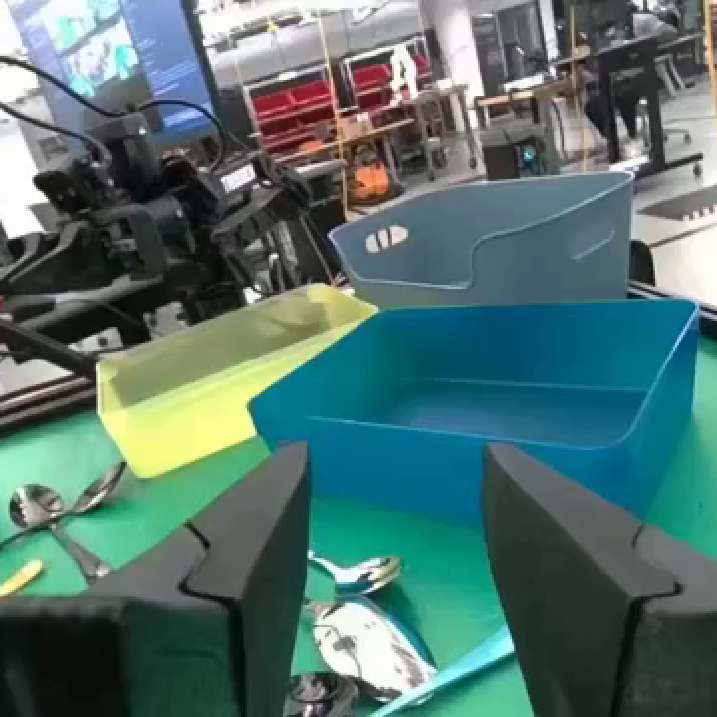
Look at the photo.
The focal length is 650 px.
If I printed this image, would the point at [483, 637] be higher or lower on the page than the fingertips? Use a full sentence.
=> The point at [483, 637] is lower in the image.
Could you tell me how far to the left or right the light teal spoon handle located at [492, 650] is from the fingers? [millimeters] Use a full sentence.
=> Compared with the fingertips, the light teal spoon handle located at [492, 650] sits off to the side by 64 mm to the right.
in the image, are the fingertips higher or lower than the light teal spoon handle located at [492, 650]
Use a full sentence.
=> The fingertips are higher in the image.
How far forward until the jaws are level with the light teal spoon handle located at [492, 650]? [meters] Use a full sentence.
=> Ignoring sideways offset, the light teal spoon handle located at [492, 650] is ahead of the fingertips along the gripper's axis by 0.130 m.
